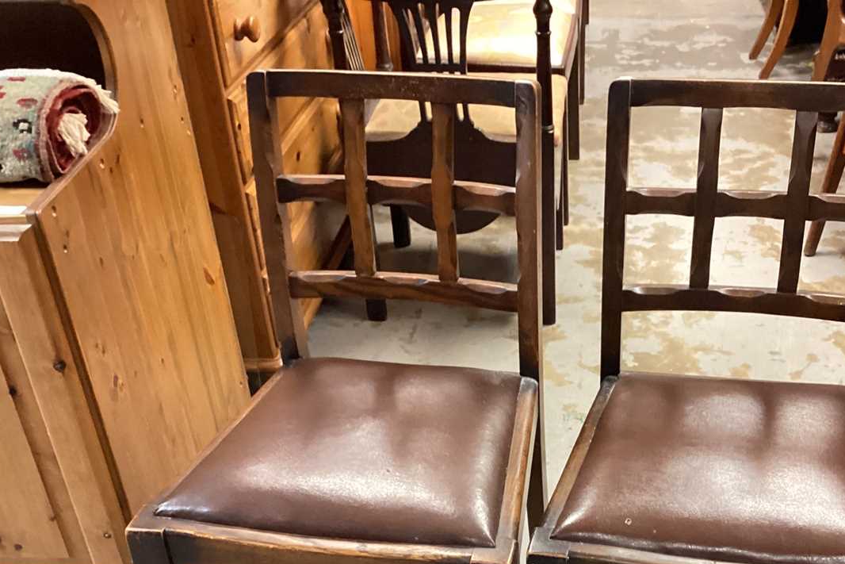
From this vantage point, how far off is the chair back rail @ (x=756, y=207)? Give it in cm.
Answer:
about 169.5 centimetres
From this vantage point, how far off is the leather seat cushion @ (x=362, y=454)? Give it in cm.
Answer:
about 159.6 centimetres
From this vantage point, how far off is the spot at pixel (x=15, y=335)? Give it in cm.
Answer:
about 169.4 centimetres
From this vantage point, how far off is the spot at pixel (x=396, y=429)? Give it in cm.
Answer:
about 163.8 centimetres
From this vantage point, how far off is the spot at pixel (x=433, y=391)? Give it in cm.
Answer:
about 171.1 centimetres
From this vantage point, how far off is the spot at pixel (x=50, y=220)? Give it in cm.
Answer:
about 165.6 centimetres
